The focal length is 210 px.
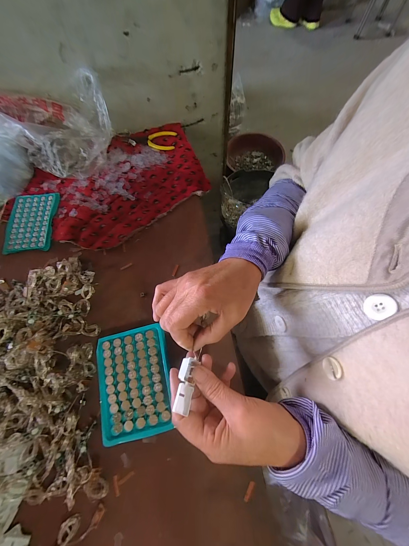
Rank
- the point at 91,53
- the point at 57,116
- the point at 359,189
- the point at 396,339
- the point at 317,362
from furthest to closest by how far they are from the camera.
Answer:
the point at 57,116, the point at 91,53, the point at 317,362, the point at 359,189, the point at 396,339

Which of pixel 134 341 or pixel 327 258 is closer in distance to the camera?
pixel 327 258

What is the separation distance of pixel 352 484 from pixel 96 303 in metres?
0.385

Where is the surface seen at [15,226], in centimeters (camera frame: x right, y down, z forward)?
(-37.6, -9.2, 41.1)

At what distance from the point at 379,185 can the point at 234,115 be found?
5.024 feet

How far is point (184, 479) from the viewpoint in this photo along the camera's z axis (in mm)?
267

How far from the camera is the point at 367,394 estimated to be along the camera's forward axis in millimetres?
191

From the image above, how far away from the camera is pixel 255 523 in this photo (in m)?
0.253

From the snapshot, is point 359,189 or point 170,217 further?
point 170,217

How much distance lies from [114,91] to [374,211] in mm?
506

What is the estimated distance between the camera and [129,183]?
1.414ft

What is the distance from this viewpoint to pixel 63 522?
259 millimetres

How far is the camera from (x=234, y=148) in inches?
54.50

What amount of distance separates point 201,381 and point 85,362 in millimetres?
199

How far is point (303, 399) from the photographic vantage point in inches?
9.28

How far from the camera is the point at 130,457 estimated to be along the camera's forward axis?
28.1 cm

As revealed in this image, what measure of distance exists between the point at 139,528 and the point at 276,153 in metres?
1.896

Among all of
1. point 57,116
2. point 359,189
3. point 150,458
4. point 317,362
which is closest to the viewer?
point 359,189

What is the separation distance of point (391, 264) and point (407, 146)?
10.0 cm

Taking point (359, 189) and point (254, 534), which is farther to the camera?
point (254, 534)

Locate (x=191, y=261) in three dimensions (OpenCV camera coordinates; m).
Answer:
(-0.023, -0.022, 0.376)

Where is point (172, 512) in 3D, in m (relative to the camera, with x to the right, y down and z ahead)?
(-0.041, 0.300, 0.259)

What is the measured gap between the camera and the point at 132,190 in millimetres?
425
